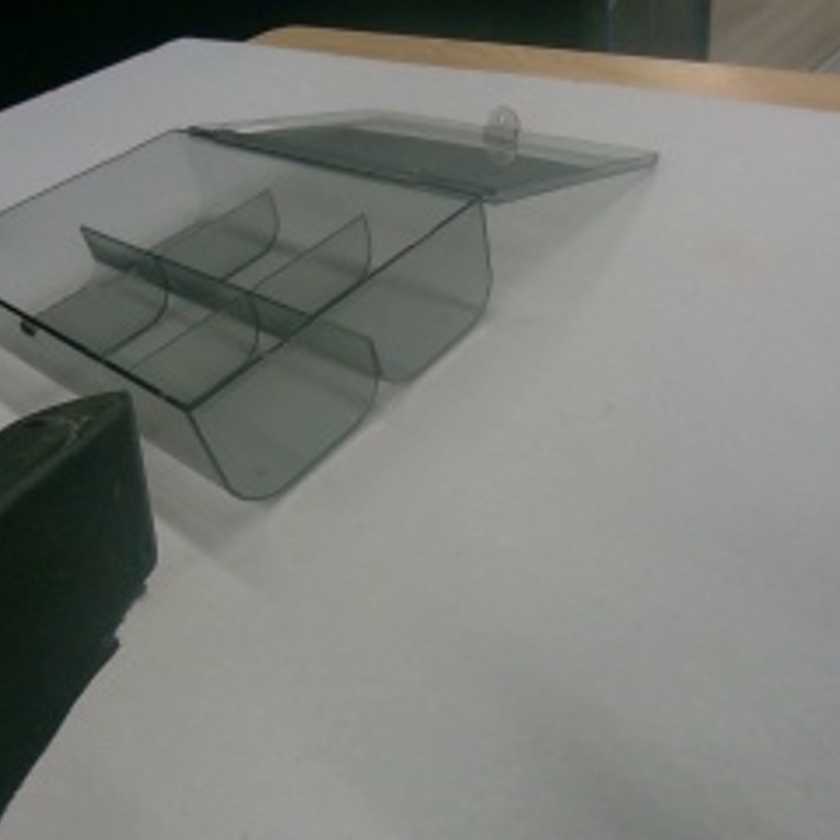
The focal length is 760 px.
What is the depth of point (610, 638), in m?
0.175
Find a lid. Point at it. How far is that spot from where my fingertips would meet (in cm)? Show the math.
Where the fingertips would meet: at (527, 463), depth ~ 11.2 cm
Lid: at (498, 166), depth ~ 36.2 cm
Ahead = object depth - fingertip depth = 36.2 - 11.2 = 25.0 cm
Right of the fingertips ~ 0.6 cm
Down from the fingertips ~ -12.7 cm
Distance = sqrt(ahead**2 + right**2 + down**2) = sqrt(25.0**2 + 0.6**2 + (-12.7)**2) = 28.0 cm
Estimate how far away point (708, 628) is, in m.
0.174
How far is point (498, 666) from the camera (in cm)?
17.4
